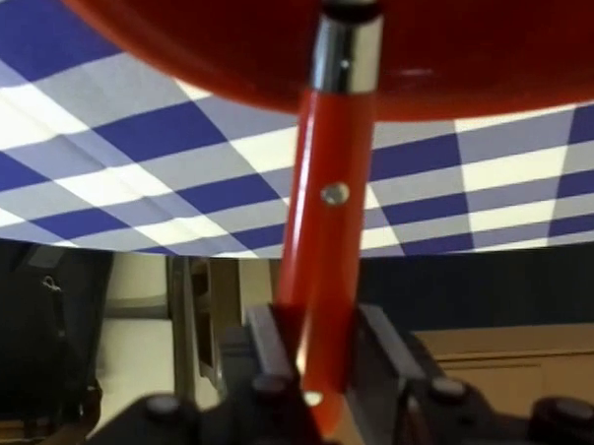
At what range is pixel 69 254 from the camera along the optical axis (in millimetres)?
1014

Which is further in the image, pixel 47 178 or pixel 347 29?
pixel 47 178

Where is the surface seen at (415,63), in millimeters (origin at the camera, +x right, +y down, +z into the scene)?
(26, -35, 172)

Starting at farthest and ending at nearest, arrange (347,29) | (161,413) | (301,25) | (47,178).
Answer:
(47,178) → (301,25) → (347,29) → (161,413)

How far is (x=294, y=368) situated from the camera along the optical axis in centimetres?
13.7

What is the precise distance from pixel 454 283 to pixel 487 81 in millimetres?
840

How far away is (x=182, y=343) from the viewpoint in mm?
1259

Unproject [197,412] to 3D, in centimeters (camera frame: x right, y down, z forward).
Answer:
(-1.6, 3.1, 11.6)

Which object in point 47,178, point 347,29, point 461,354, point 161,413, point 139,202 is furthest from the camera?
point 461,354

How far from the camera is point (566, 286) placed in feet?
3.29

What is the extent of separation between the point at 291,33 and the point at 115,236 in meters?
0.27

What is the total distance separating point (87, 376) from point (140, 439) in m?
1.06

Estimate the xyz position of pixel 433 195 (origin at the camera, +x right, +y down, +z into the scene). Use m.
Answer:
(0.068, -0.013, 0.386)

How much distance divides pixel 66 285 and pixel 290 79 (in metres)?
0.94

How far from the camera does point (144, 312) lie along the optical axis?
4.203ft

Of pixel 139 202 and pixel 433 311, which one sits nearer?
pixel 139 202

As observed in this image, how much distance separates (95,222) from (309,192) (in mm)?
259

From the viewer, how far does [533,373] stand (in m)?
1.00

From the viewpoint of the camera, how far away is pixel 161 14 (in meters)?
0.14

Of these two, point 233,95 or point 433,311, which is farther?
point 433,311

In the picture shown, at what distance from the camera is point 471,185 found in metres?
0.38

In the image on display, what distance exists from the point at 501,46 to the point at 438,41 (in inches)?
0.52

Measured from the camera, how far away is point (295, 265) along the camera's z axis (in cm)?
15.7
